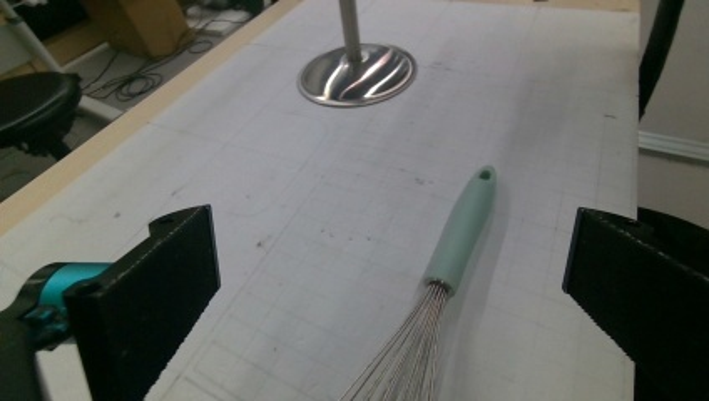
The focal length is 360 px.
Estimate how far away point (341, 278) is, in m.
0.268
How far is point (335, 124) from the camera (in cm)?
39.0
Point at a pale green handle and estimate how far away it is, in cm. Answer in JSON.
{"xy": [464, 228], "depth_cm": 25.9}
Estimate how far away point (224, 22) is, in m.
2.129
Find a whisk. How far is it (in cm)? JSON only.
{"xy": [397, 378], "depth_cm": 21.8}
